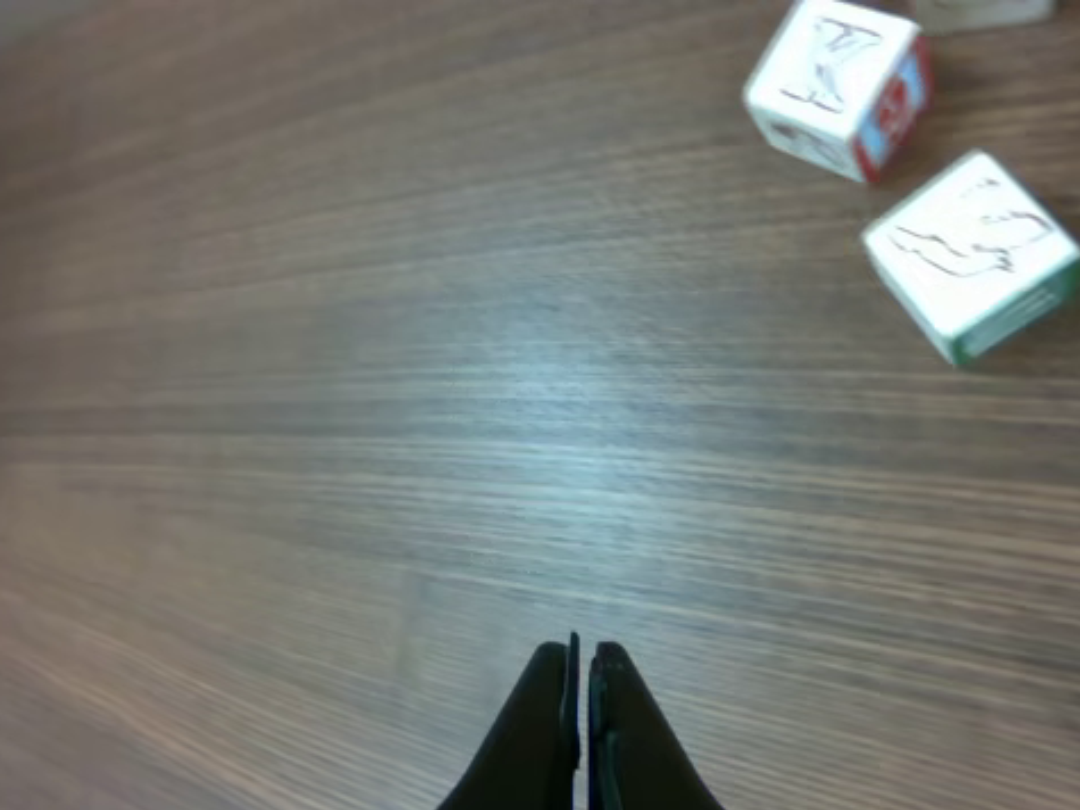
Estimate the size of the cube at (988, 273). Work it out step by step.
Physical size ≈ 3.8 cm
Opposite edges: (922, 186), (1027, 324)
Size in pixels = √((1027 - 922)² + (324 - 186)²) = 173 px
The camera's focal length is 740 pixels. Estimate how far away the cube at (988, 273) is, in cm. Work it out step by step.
Distance = focal length · physical size / size in pixels = 740 · 3.8 / 173 = 16.3 cm
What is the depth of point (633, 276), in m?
0.228
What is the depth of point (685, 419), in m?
0.212
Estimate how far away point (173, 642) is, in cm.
31.3
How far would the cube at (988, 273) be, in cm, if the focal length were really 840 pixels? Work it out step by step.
Distance = focal length · physical size / size in pixels = 840 · 3.8 / 173 = 18.5 cm
